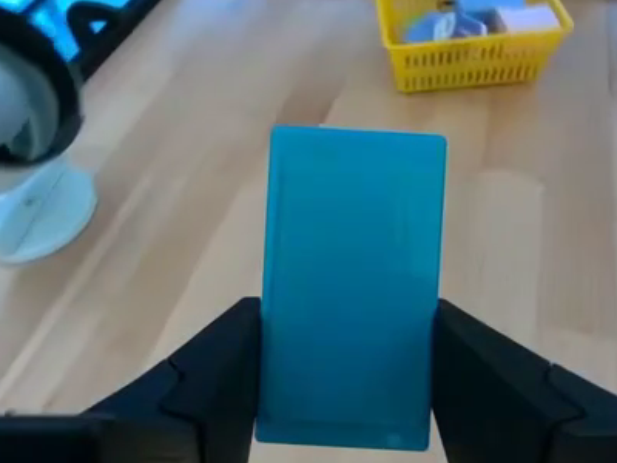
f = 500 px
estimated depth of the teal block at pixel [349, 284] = 10 cm
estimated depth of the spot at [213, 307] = 35 cm
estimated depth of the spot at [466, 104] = 45 cm
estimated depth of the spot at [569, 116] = 43 cm
